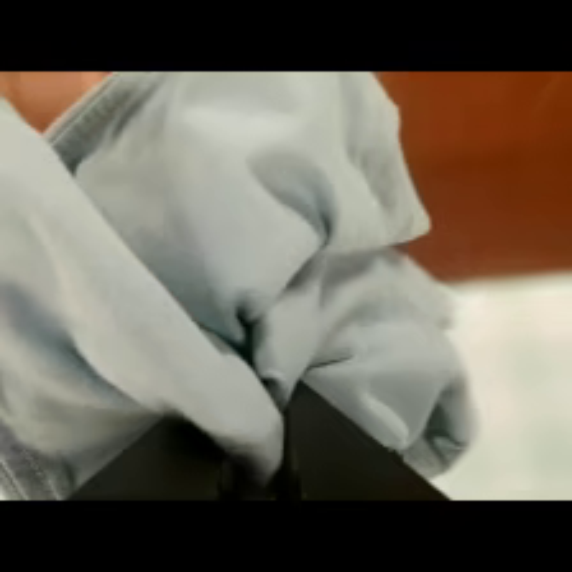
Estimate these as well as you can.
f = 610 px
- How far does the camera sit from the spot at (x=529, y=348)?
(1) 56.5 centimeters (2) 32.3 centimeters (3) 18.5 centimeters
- 1
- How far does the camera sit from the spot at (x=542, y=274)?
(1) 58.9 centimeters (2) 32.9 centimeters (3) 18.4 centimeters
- 1
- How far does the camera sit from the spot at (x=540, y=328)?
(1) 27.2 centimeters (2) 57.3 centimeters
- 2
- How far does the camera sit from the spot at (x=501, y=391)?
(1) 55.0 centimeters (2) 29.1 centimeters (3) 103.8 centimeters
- 1
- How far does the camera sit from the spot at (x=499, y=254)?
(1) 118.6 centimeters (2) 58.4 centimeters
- 2
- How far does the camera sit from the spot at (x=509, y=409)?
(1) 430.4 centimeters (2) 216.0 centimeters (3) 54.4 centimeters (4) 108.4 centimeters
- 3
